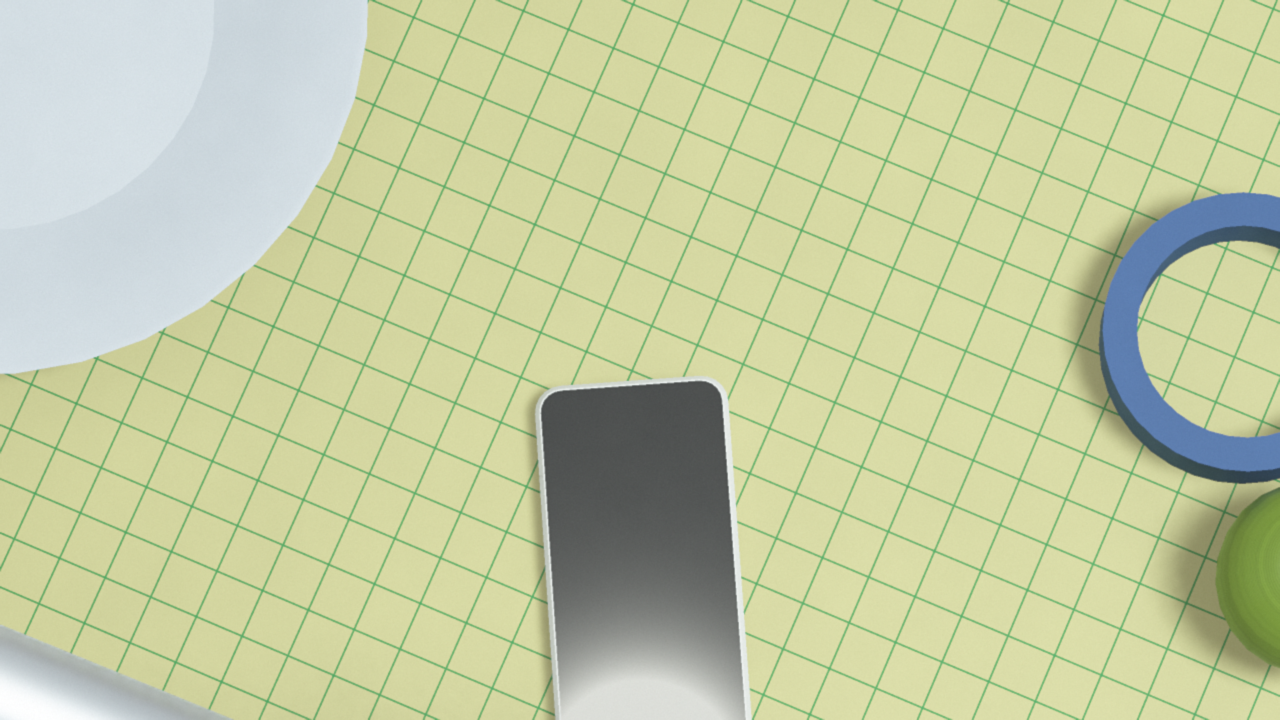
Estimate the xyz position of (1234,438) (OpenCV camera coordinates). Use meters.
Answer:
(0.208, 0.027, 1.989)

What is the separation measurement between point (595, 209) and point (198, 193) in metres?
0.142

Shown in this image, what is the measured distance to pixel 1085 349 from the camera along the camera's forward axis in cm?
202.1

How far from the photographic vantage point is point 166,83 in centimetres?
204.4

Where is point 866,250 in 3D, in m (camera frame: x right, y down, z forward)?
(0.081, -0.039, 2.030)

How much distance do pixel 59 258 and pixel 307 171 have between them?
0.310 ft

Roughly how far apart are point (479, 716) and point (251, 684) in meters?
0.081

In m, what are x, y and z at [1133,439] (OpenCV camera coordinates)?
(0.175, 0.028, 2.014)

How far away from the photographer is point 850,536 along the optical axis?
6.591 feet

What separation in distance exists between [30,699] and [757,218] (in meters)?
0.552

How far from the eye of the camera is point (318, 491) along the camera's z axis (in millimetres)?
2016

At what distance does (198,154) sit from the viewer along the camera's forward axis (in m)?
2.034

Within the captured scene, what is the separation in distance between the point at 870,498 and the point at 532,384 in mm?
127

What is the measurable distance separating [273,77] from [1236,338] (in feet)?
1.166

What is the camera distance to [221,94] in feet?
6.692

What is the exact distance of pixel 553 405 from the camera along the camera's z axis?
201.2 centimetres

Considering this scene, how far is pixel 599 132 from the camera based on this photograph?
6.696 ft

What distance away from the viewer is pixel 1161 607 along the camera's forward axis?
6.566ft
